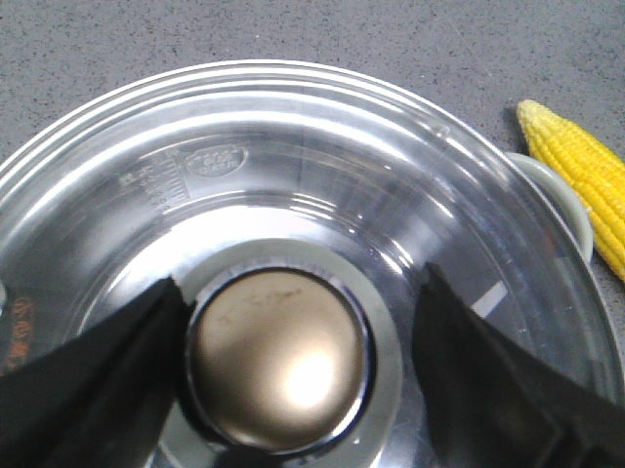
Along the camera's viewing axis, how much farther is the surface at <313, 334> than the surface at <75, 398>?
around 1.5 inches

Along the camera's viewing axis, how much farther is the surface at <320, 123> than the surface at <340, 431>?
around 4.1 inches

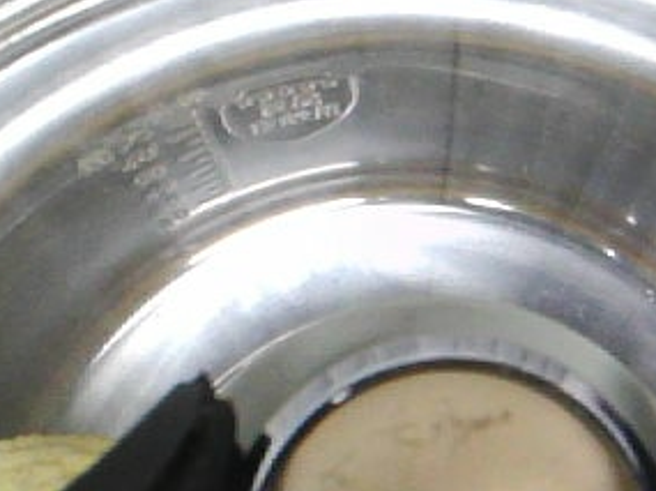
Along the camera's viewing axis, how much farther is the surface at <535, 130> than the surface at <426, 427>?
around 4.5 inches

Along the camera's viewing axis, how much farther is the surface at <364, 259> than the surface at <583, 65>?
around 1.6 inches

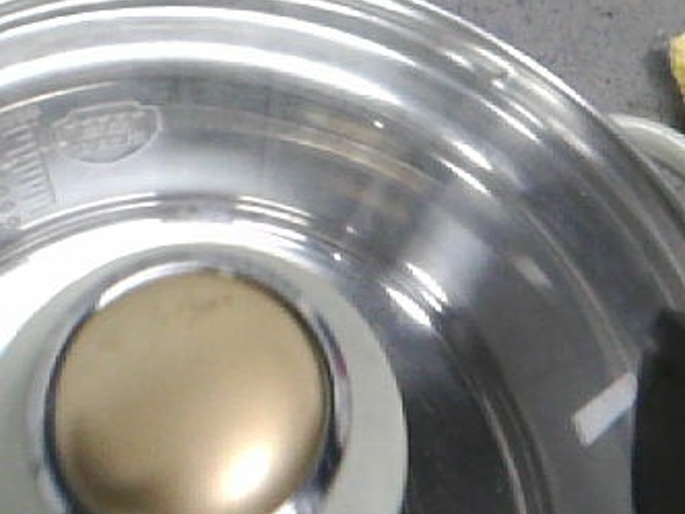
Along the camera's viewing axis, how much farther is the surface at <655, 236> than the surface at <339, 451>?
around 2.8 inches

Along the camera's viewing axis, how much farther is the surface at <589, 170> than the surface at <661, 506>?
around 5.2 inches

